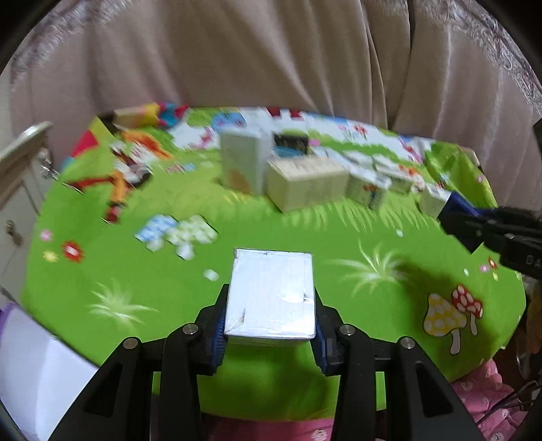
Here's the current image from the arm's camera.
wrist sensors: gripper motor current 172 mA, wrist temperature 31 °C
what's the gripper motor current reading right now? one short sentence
the gripper motor current is 172 mA.
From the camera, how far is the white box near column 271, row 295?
Depth: 9.4 cm.
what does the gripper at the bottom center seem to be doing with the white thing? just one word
holding
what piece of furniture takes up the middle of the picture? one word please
table
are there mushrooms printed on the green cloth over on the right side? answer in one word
yes
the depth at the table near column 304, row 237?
That's 22.4 cm.
